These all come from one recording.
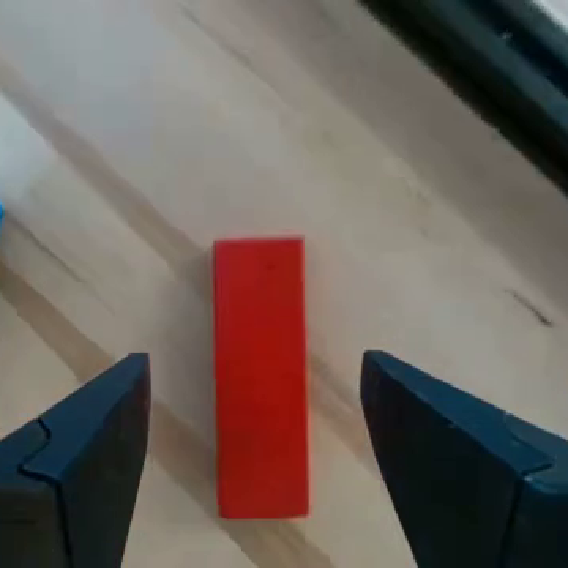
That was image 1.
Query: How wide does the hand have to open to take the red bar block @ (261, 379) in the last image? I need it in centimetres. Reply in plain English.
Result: 2.5 centimeters wide.
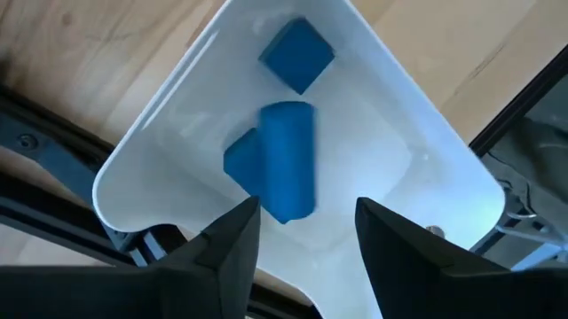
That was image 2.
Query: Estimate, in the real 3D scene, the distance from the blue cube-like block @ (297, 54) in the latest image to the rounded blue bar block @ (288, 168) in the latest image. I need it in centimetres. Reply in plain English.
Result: It comes to 6.9 centimeters.
